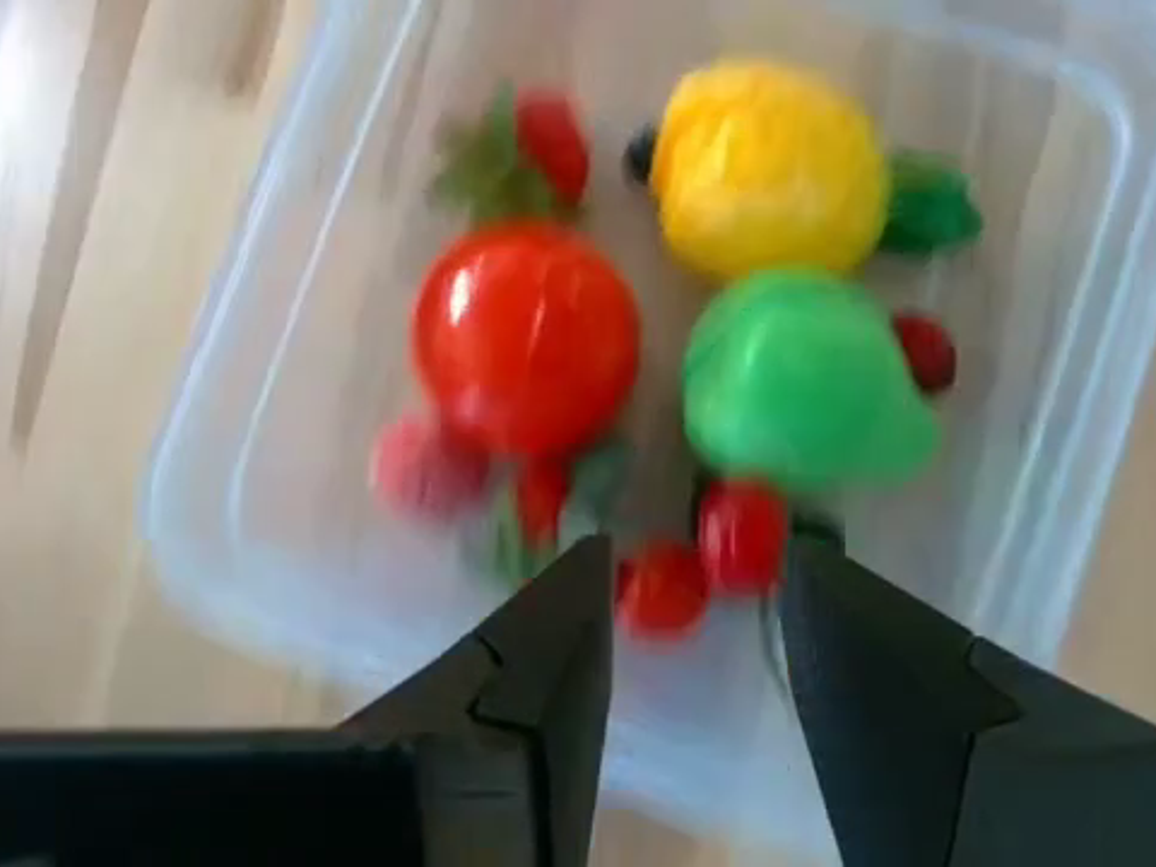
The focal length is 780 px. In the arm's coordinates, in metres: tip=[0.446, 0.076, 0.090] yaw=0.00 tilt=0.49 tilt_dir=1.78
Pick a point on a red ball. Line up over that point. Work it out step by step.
Red ball: pixel (523, 314)
Where the gripper would land: (718, 564)
Error right in the picture ≈ -0.042 m
Error up in the picture ≈ 0.054 m
Picture right, in the arm's axes = (cos(yaw), sin(yaw)) = (cos(0.00), sin(0.00)) = (1.000, 0.000)
Picture up, in the arm's axes = (-sin(yaw), cos(yaw)) = (0.000, 1.000)
Move = error right × picture right + error up × picture up = -0.042 × (1.000, 0.000) + 0.054 × (0.000, 1.000) = (-0.042, 0.054) m
Target = tip + move = (0.446, 0.076) + (-0.042, 0.054) = (0.404, 0.130) m
Length of the move = √((-0.042)² + 0.054²) = 0.068 m
Already lined up (within 0.02 m)? 0.068 ≥ 0.02, so no
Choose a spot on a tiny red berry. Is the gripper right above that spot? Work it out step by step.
Tiny red berry: pixel (663, 586)
Where the gripper would land: (718, 564)
Error right in the picture ≈ -0.013 m
Error up in the picture ≈ -0.006 m
Picture right, in the arm's axes = (cos(yaw), sin(yaw)) = (cos(0.00), sin(0.00)) = (1.000, 0.000)
Picture up, in the arm's axes = (-sin(yaw), cos(yaw)) = (0.000, 1.000)
Move = error right × picture right + error up × picture up = -0.013 × (1.000, 0.000) + (-0.006) × (0.000, 1.000) = (-0.013, -0.006) m
Target = tip + move = (0.446, 0.076) + (-0.013, -0.006) = (0.433, 0.070) m
Length of the move = √((-0.013)² + (-0.006)²) = 0.014 m
Lined up (within 0.02 m)? 0.014 < 0.02, so yes
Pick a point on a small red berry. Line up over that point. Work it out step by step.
Small red berry: pixel (926, 338)
Where the gripper would land: (718, 564)
Error right in the picture ≈ 0.051 m
Error up in the picture ≈ 0.055 m
Picture right, in the arm's axes = (cos(yaw), sin(yaw)) = (cos(0.00), sin(0.00)) = (1.000, 0.000)
Picture up, in the arm's axes = (-sin(yaw), cos(yaw)) = (0.000, 1.000)
Move = error right × picture right + error up × picture up = 0.051 × (1.000, 0.000) + 0.055 × (0.000, 1.000) = (0.051, 0.055) m
Target = tip + move = (0.446, 0.076) + (0.051, 0.055) = (0.497, 0.131) m
Length of the move = √(0.051² + 0.055²) = 0.075 m
Already lined up (within 0.02 m)? 0.075 ≥ 0.02, so no
